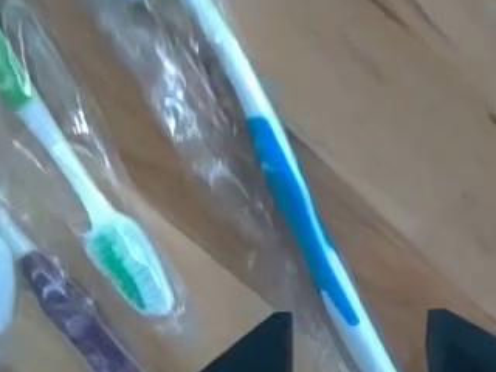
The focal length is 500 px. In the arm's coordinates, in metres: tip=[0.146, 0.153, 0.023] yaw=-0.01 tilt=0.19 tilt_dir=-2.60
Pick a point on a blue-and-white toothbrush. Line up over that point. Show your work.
Blue-and-white toothbrush: at (318, 253)
Spot straight below the gripper: (379, 252)
Offset right in the image ≈ -0.016 m
Offset up in the image ≈ 0.001 m
Image right, in the arm's axes = (cos(yaw), sin(yaw)) = (cos(-0.01), sin(-0.01)) = (1.000, -0.010)
Image up, in the arm's axes = (-sin(yaw), cos(yaw)) = (0.010, 1.000)
Move = offset right · image right + offset up · image up = -0.016 · (1.000, -0.010) + 0.001 · (0.010, 1.000) = (-0.016, 0.001) m
Target = tip + move = (0.146, 0.153) + (-0.016, 0.001) = (0.130, 0.154) m
Length of the move = √((-0.016)² + 0.001²) = 0.016 m
Lined up before moving (within 0.02 m)? 0.016 < 0.02, so yes
